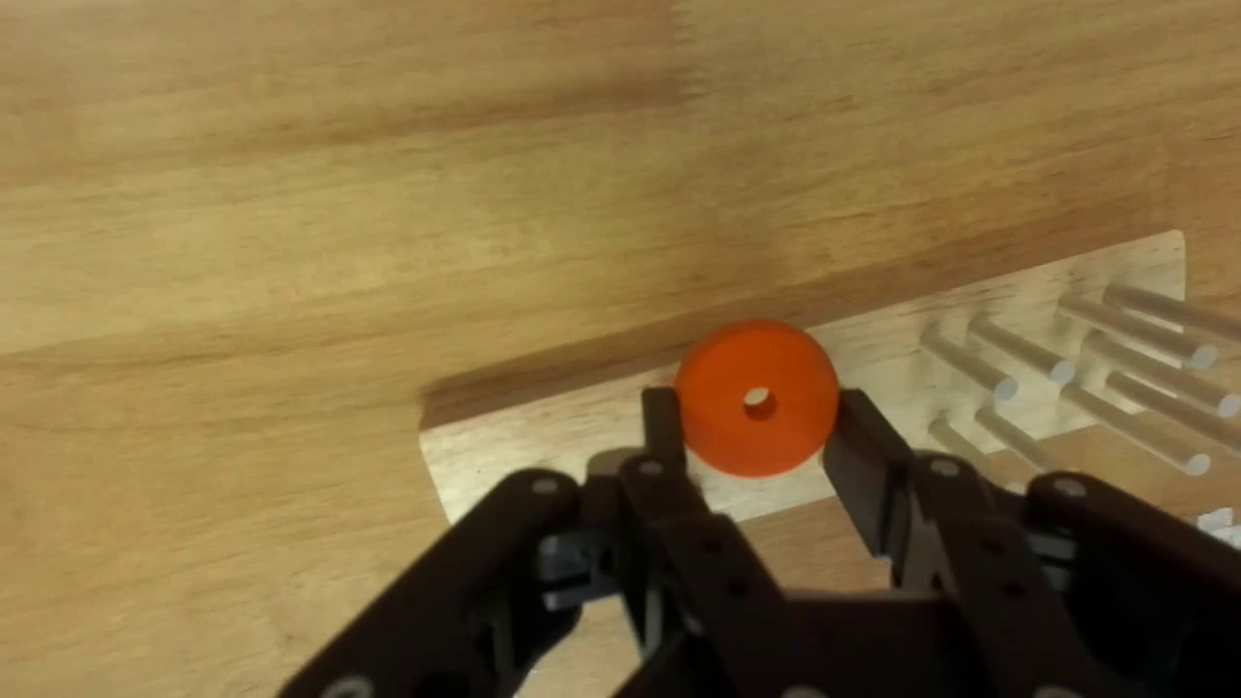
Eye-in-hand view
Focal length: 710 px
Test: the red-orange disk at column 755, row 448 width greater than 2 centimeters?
Yes.
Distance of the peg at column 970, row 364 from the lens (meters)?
Close to 0.182 meters.
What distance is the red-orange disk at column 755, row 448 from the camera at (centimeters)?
Looks like 15.5 centimeters.
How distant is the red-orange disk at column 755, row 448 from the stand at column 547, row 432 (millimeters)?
63 millimeters or so.
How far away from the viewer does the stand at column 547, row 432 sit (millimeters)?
The depth is 194 millimeters.
